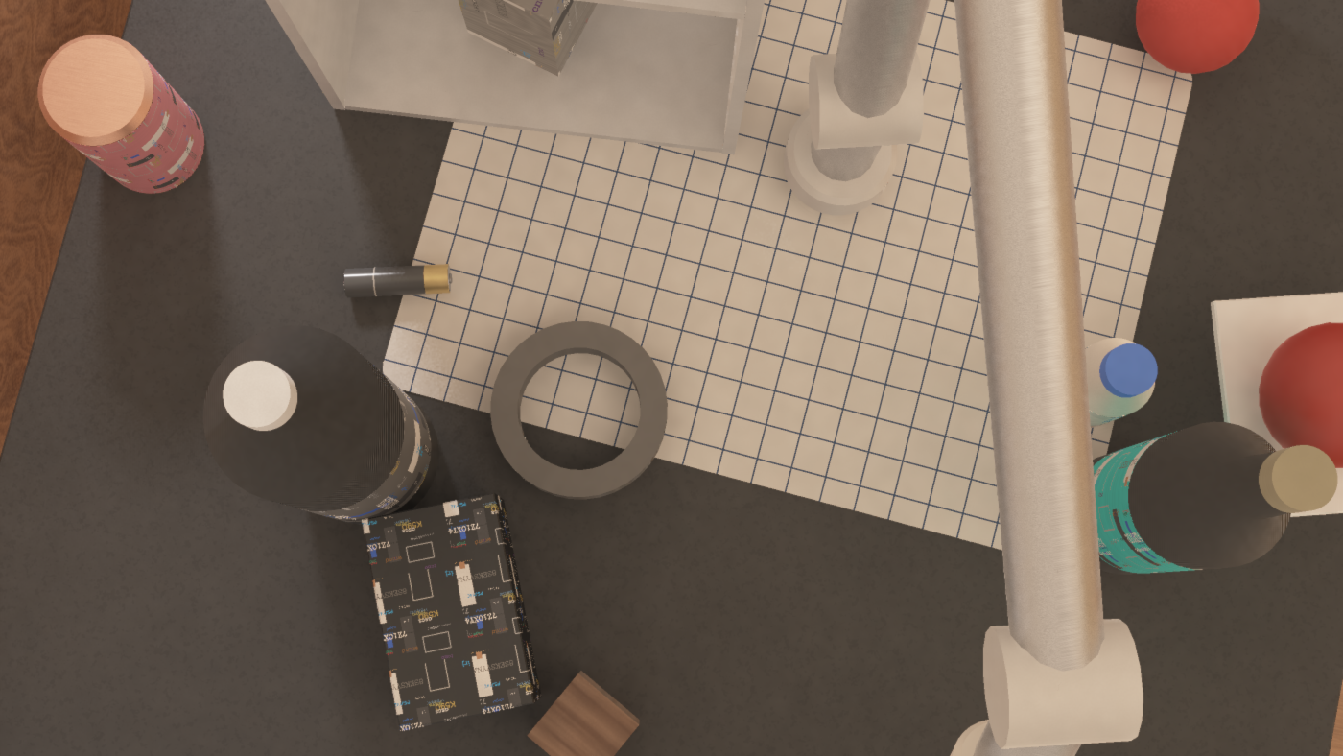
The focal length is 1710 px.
What's the camera's distance to the spot at pixel (270, 377)? [millimetres] Answer in a sentence. Answer: The photo places the spot at pixel (270, 377) at a depth of 763 mm.
How far back from the lens is the battery near (397, 280)? [millimetres] Answer in a sentence. Answer: The camera sees the battery near (397, 280) at a depth of 1065 mm.
How far would I have to move to get from the battery near (397, 280) to the spot at pixel (354, 144) in a straight line? [millimetres] Answer in a sentence. Answer: The distance from the battery near (397, 280) to the spot at pixel (354, 144) is 100 mm.
From where this photo was taken, how far away is the bottle near (1203, 498)? [millimetres] Answer in a sentence. Answer: Along the camera's viewing axis, the bottle near (1203, 498) is 848 mm out.
What depth does the camera see the spot at pixel (1252, 644) at? [millimetres] Answer in a sentence. Answer: The spot at pixel (1252, 644) has a depth from the camera of 1063 mm.
depth of the block near (584, 721)
[millimetres] Answer in a sentence. Answer: Relative to the camera, the block near (584, 721) sits at a depth of 1004 mm.
